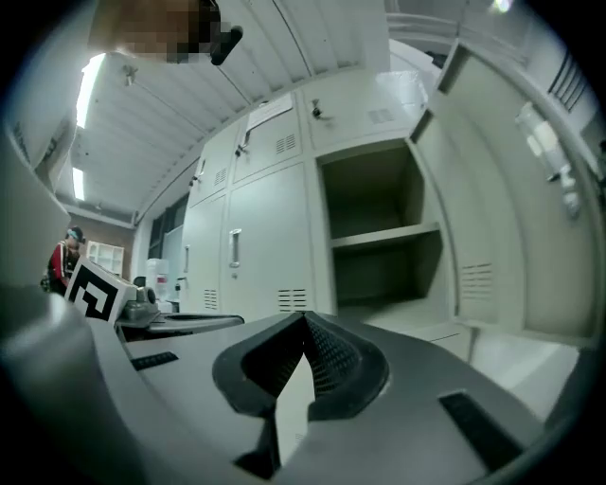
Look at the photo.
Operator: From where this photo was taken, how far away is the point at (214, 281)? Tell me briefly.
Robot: The point at (214, 281) is at a depth of 39.4 cm.
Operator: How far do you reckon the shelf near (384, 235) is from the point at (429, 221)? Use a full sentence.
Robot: From the shelf near (384, 235) to the point at (429, 221) it is 18.4 cm.
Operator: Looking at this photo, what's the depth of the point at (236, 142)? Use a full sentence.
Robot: The photo places the point at (236, 142) at a depth of 50.5 cm.
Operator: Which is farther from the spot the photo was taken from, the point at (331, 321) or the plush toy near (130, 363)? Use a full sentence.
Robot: I'd need a view that shows the plush toy, and this one doesn't.
